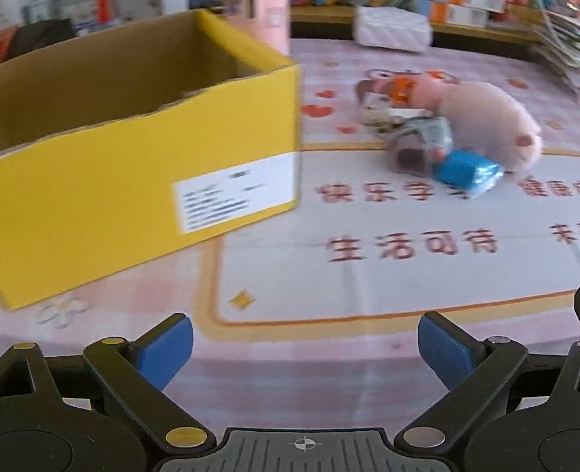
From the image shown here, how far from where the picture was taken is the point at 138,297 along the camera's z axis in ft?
0.835

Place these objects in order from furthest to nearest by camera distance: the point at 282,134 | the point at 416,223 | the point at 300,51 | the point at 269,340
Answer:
the point at 300,51, the point at 416,223, the point at 282,134, the point at 269,340

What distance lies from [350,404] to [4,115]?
0.405 m

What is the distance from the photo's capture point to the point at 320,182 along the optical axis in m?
0.341

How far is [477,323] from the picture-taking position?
0.238 m

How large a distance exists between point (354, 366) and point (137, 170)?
17.0cm

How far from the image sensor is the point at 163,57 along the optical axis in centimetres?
37.9

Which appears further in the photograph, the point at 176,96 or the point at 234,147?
the point at 176,96

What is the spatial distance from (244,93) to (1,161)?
14.6 centimetres

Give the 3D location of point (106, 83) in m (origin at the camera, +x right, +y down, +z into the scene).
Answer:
(-0.190, -0.154, 0.366)

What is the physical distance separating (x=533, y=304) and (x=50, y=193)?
0.320 metres

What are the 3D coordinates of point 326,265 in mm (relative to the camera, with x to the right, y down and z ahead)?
(25, 20, 275)

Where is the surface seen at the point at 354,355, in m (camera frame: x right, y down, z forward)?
(0.037, 0.069, 0.226)

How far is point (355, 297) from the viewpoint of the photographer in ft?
0.839

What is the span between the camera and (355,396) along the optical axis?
0.709ft

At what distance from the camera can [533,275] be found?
264 millimetres

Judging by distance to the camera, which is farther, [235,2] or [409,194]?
[235,2]

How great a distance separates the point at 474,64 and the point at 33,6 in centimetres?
92.8

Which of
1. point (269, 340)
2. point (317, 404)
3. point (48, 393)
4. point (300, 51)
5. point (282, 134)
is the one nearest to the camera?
point (48, 393)

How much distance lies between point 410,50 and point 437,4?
0.468ft

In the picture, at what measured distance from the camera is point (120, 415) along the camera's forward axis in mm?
71

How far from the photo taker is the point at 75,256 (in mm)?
240

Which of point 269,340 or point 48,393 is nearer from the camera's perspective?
point 48,393
